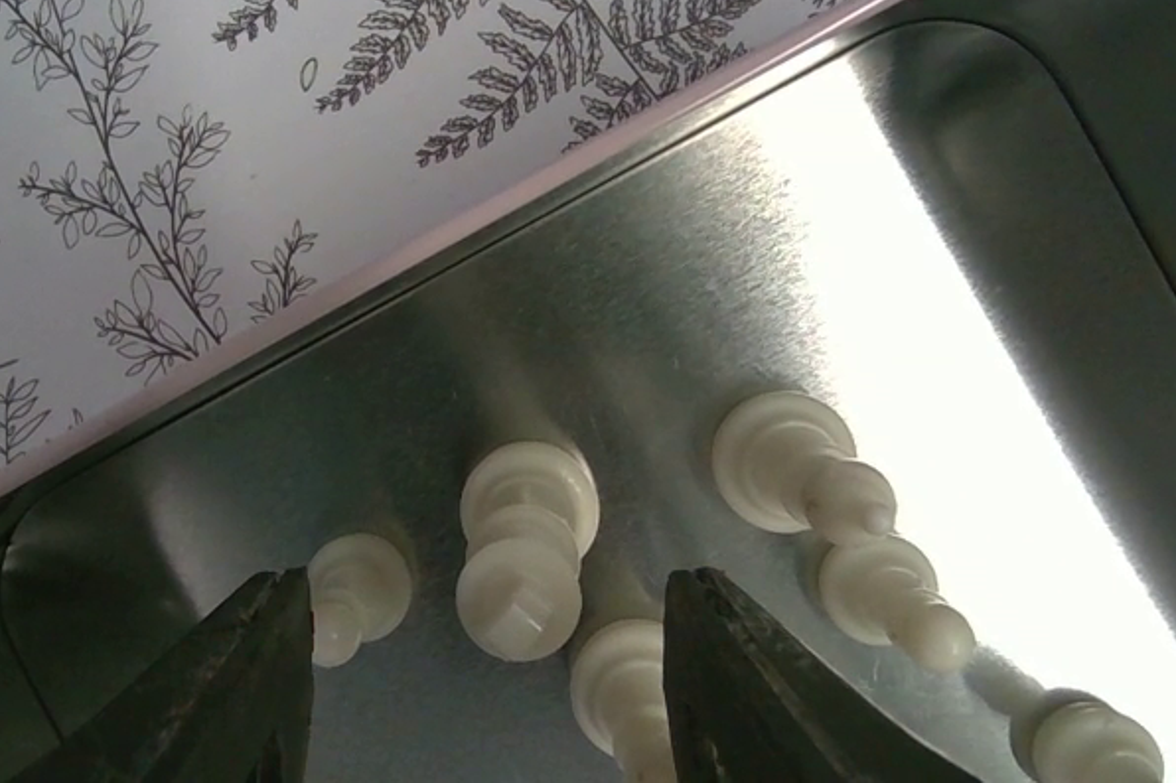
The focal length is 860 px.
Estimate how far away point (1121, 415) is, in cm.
12.2
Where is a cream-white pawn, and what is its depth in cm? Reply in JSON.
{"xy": [764, 472], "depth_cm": 11.6}
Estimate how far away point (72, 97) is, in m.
0.138
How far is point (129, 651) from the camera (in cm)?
13.6
